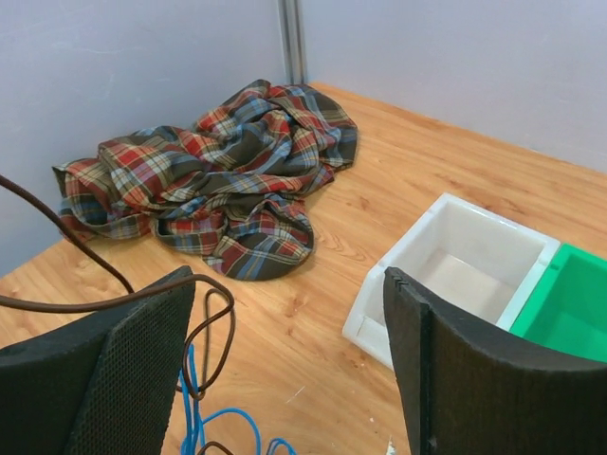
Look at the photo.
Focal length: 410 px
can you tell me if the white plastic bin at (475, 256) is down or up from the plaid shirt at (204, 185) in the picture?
Down
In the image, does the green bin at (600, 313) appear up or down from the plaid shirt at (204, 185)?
Down
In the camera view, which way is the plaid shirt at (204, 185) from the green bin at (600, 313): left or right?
Left
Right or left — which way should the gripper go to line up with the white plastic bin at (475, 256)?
Right
